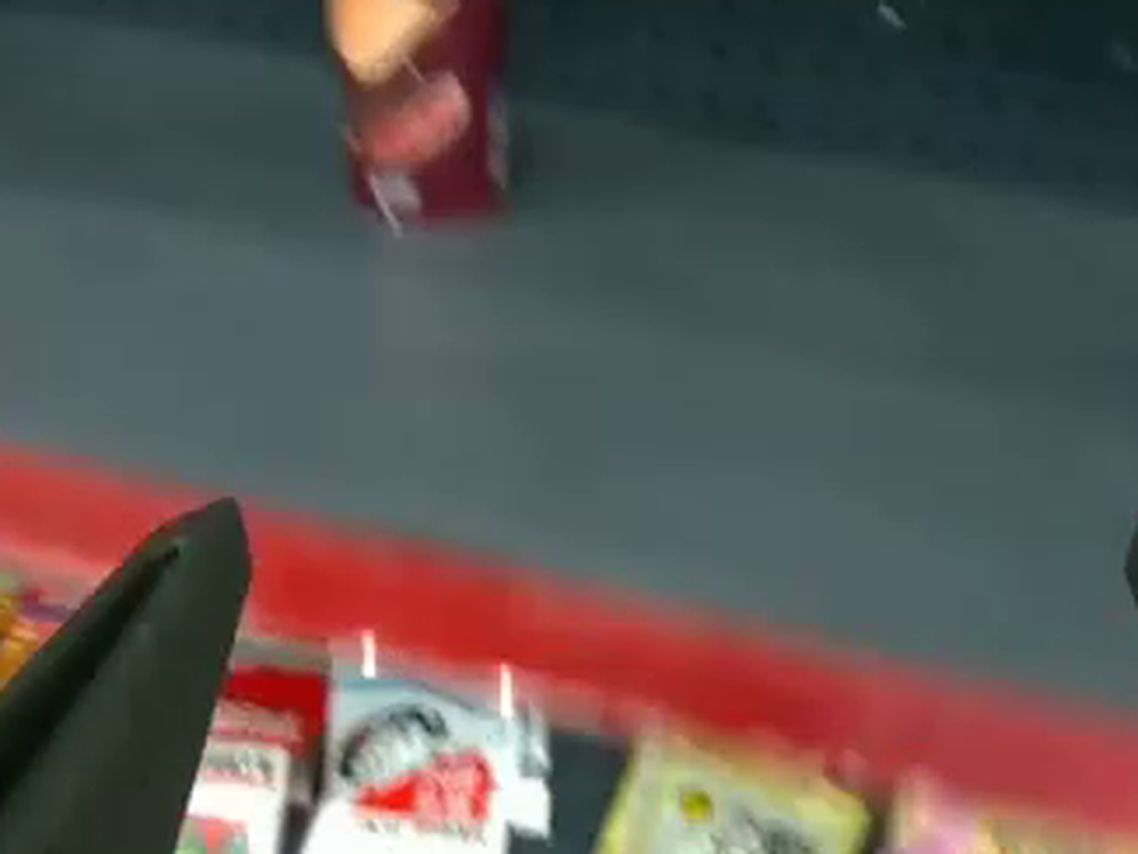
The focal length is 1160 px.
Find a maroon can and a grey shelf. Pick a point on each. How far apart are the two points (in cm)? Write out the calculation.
Maroon can: at (414, 78), depth ≈ 42.7 cm
Grey shelf: at (884, 337), depth ≈ 45.3 cm
Offset across the image ≈ 20.1 cm
Depth offset = 45.3 - 42.7 = 2.6 cm
Total distance = sqrt(offset across the image^2 + depth offset^2) = sqrt(20.1^2 + 2.6^2) = 20.3 cm
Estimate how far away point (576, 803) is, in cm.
77.7
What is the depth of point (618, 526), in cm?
37.6
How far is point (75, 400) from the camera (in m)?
0.400
